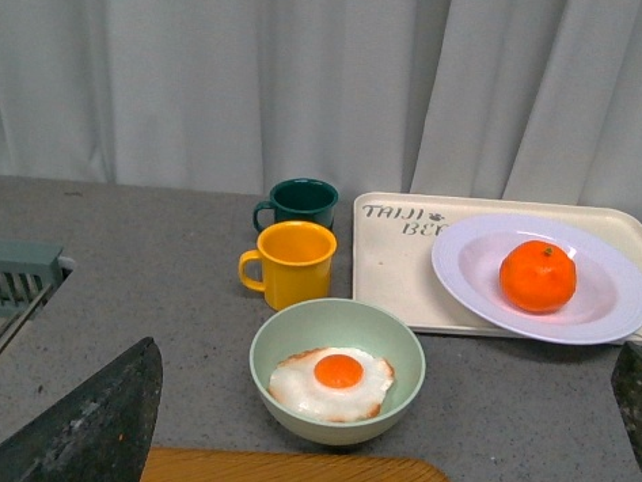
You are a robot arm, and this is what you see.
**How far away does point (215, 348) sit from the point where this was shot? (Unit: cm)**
49.2 centimeters.

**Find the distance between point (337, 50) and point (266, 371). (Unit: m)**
0.399 meters.

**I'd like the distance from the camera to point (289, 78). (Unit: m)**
0.671 meters.

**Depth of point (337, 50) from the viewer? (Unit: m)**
0.643 meters.

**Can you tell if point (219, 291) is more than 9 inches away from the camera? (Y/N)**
Y.

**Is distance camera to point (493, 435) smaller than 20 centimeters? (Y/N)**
N.

